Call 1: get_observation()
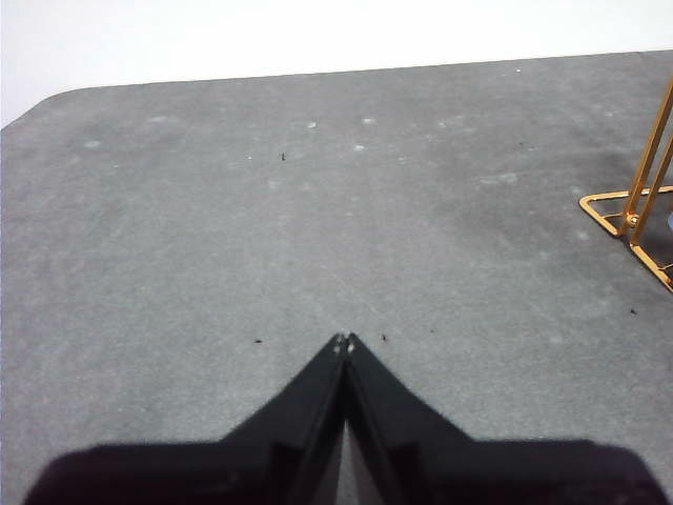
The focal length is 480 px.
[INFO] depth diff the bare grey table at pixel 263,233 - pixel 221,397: 118 mm
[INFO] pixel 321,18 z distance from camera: 650 mm
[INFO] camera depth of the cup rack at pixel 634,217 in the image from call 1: 334 mm
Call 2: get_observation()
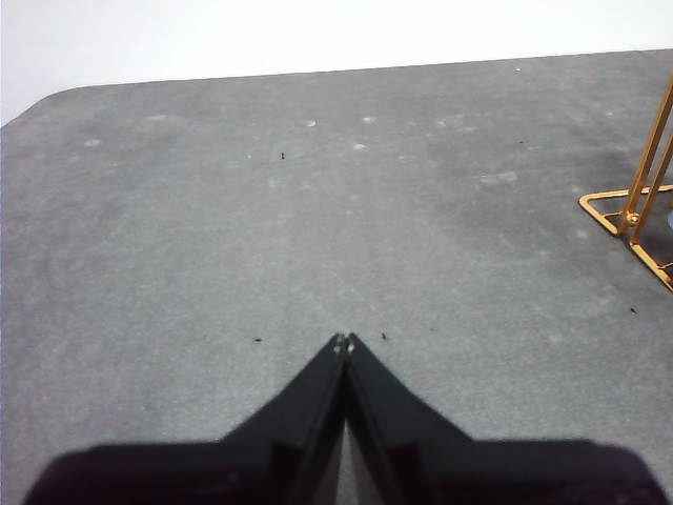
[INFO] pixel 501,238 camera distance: 341 mm
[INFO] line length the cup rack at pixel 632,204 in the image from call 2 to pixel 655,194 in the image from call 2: 29 mm
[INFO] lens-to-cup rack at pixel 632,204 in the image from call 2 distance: 337 mm
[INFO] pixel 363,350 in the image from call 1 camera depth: 116 mm
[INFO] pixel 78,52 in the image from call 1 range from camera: 656 mm
